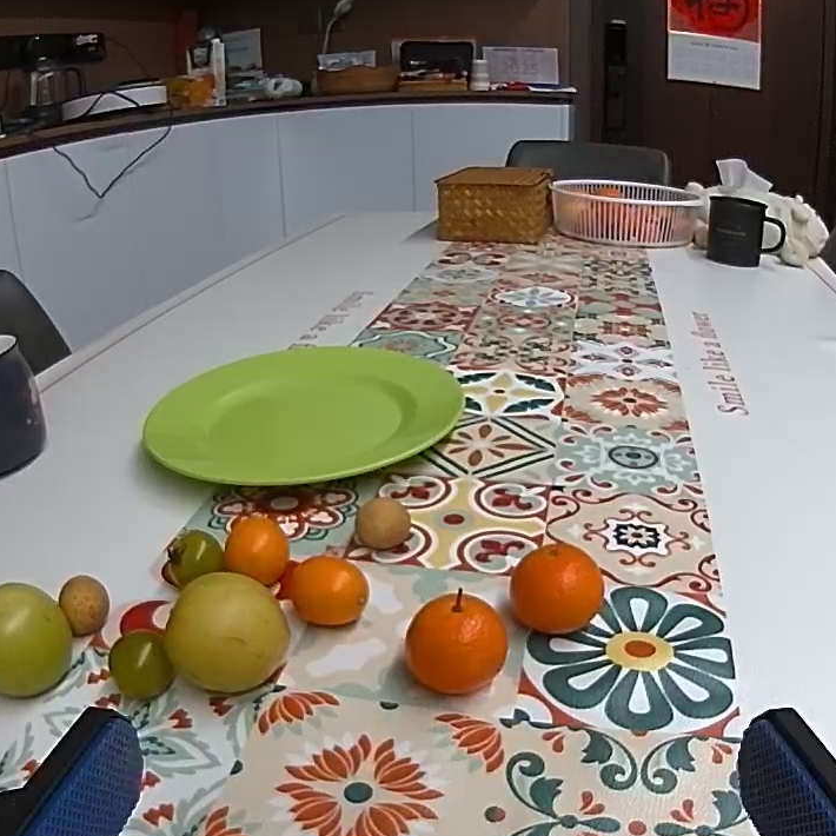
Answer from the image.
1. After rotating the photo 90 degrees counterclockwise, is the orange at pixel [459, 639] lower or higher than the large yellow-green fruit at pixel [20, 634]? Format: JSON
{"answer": "higher"}
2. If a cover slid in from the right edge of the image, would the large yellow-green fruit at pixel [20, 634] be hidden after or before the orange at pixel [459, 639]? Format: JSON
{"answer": "after"}
